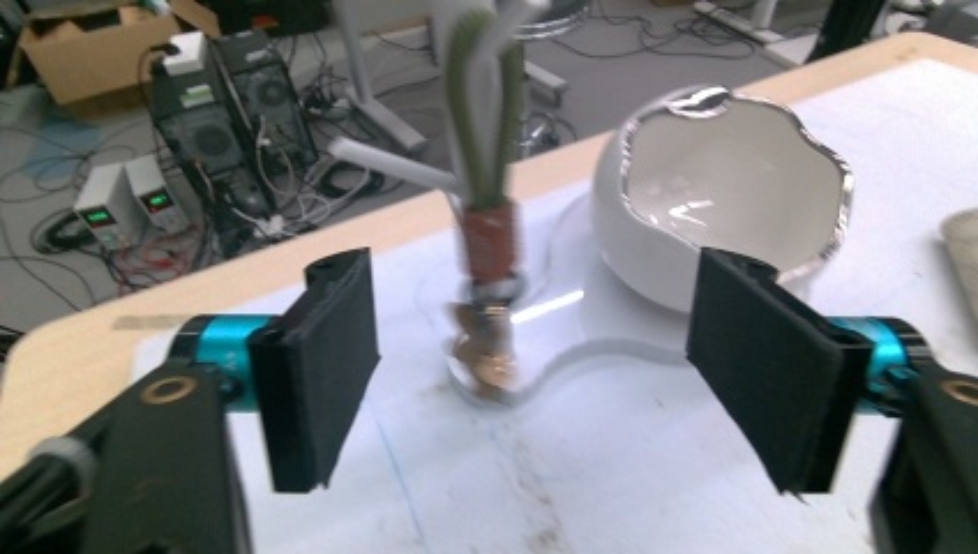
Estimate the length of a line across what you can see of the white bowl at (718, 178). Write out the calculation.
Physical size ≈ 13.8 cm
Edge pixels: (595, 225), (837, 158)
Size in pixels = sqrt((837 - 595)^2 + (225 - 158)^2) = 251 px
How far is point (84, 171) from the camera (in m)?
1.685
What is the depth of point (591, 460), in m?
0.258
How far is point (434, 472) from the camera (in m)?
0.258
